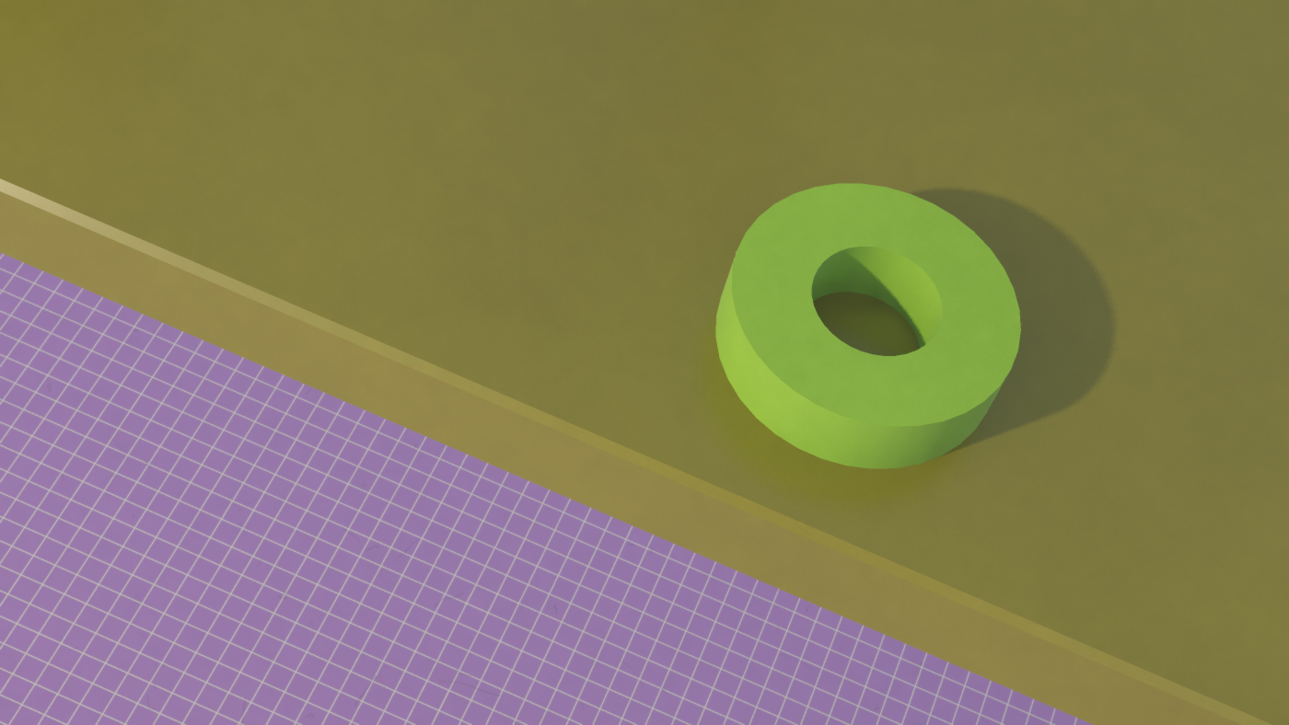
Would you say the point at (913,205) lies more than 30 centimetres from where the camera is? yep
distance camera the point at (957,377)
No need to be exact. Write numbers in words. fifty centimetres
Let me check the distance from the point at (738,723) to the point at (460,43). No need to be exact. Write numbers in words. ninety-three centimetres
Give me the depth of the point at (738,723). No need to be exact. Write numbers in words. one hundred forty-two centimetres
How long would a straight line from the point at (957,377) to the point at (913,205) be? No need to be exact. Write numbers in words. five centimetres
